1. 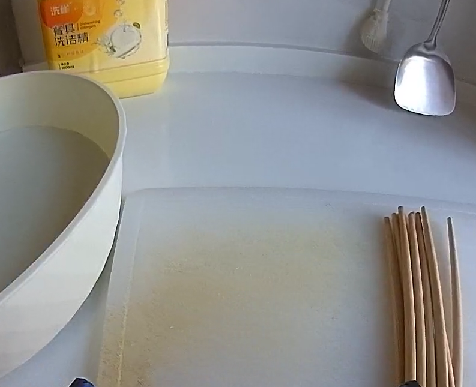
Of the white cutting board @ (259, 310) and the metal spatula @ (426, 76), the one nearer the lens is the white cutting board.
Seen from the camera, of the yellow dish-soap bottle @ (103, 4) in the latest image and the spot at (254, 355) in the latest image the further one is the yellow dish-soap bottle @ (103, 4) in the latest image.
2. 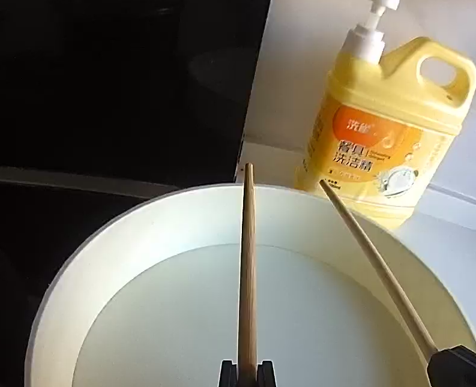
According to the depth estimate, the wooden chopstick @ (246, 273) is fifteen centimetres from the camera.
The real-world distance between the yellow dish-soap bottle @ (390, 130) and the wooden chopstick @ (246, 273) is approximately twenty-three centimetres.
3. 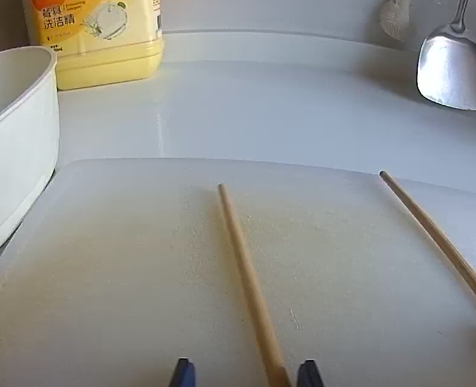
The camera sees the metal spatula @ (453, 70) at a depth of thirty-three centimetres.
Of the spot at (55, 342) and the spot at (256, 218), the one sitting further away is the spot at (256, 218).
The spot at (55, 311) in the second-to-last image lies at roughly nineteen centimetres from the camera.
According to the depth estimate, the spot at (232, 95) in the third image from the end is forty-two centimetres from the camera.
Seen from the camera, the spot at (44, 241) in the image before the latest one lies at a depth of thirty-two centimetres.
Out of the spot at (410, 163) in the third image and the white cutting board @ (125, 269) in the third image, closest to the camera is the white cutting board @ (125, 269) in the third image.
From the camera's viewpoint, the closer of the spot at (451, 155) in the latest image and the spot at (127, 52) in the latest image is the spot at (451, 155) in the latest image.
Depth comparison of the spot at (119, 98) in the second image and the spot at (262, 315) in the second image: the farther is the spot at (119, 98) in the second image.
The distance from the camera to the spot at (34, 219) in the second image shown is thirty-four centimetres.
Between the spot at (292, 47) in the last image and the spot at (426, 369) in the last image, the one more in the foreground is the spot at (426, 369) in the last image.
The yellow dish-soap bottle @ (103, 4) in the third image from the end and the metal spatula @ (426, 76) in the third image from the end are thirty-eight centimetres apart.
